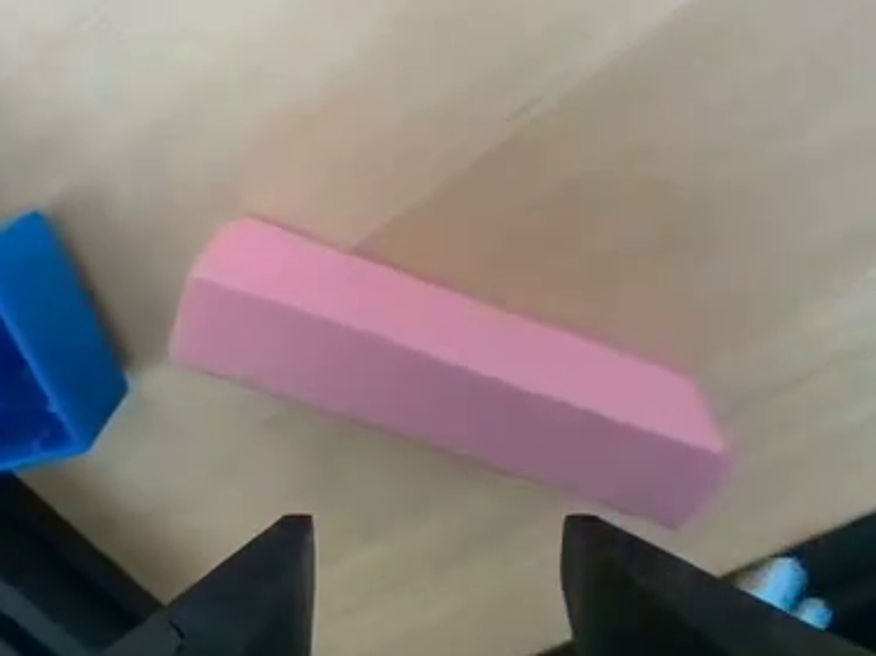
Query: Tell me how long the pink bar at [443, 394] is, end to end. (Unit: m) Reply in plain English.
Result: About 0.076m, I think.
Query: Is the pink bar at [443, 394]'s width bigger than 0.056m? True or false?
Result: false
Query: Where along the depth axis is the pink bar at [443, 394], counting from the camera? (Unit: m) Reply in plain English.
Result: Looks like 0.103m.
